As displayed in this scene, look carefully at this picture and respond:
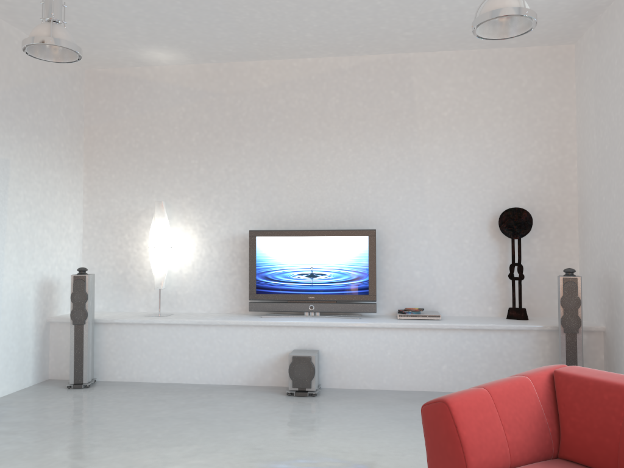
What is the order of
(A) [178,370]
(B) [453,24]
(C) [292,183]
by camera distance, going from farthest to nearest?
(C) [292,183], (A) [178,370], (B) [453,24]

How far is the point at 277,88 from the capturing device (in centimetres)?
608

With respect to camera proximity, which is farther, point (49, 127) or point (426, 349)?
point (49, 127)

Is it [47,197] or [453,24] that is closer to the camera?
[453,24]

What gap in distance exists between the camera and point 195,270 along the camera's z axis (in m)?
6.14

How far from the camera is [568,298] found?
4692 mm

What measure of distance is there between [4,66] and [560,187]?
18.4 feet

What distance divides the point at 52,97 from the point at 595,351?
6006mm

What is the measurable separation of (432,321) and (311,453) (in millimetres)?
2166

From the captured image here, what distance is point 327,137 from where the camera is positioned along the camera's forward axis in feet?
19.6

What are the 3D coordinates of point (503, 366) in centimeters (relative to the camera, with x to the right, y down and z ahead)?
(179, 124, 507)

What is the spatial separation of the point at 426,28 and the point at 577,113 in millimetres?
1820

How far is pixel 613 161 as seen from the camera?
186 inches

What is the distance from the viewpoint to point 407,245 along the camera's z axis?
19.1 ft

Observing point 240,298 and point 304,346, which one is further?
point 240,298

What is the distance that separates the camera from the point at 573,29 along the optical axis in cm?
528

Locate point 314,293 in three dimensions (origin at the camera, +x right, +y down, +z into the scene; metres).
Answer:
(0.03, 0.63, 5.70)

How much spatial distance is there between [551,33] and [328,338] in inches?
148

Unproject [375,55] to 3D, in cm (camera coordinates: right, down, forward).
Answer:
(69, -196, 594)

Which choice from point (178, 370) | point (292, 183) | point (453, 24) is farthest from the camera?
point (292, 183)

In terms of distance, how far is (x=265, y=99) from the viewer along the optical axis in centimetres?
609

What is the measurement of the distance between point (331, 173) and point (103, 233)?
275 centimetres

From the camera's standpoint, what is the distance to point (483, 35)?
3.47 m
